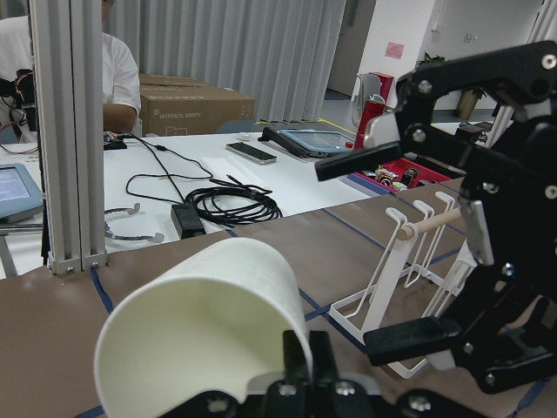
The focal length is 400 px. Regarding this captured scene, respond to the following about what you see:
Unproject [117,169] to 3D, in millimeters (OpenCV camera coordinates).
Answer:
(-417, -106, 1035)

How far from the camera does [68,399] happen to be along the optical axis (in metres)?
0.38

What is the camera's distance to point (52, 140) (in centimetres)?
44.1

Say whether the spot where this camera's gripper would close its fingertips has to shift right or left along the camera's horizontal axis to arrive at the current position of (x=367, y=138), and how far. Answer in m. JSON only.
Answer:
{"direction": "right", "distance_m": 0.026}

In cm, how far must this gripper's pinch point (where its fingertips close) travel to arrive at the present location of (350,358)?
36.6

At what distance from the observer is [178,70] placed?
3627 millimetres

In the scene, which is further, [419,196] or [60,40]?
[419,196]

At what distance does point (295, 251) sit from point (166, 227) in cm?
29.5

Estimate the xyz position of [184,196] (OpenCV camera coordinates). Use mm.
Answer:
(-230, -34, 968)

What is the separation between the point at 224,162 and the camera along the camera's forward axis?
121.0 cm

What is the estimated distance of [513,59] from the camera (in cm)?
16.1

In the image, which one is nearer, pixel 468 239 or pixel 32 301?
pixel 468 239

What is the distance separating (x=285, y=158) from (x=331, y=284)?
2.557ft

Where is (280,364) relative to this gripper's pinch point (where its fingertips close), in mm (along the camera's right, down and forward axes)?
(-12, 21, 45)

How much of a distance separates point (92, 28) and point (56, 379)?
356 mm

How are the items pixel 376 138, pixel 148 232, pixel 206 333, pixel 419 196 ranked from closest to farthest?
1. pixel 376 138
2. pixel 206 333
3. pixel 148 232
4. pixel 419 196

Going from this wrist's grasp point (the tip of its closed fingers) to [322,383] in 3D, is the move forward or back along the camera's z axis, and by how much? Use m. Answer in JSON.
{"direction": "back", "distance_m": 0.039}

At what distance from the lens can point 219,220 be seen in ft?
2.87

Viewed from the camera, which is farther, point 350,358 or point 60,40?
point 350,358

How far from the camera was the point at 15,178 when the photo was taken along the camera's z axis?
0.82m

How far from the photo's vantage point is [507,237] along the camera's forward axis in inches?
6.86

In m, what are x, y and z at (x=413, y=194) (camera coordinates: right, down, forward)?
(0.347, -0.042, 1.051)

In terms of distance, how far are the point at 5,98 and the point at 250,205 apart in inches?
30.22

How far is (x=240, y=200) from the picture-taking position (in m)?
0.99

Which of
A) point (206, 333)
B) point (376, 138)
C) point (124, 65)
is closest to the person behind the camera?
point (376, 138)

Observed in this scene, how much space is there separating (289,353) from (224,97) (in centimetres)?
322.3

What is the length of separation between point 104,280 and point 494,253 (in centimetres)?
49.0
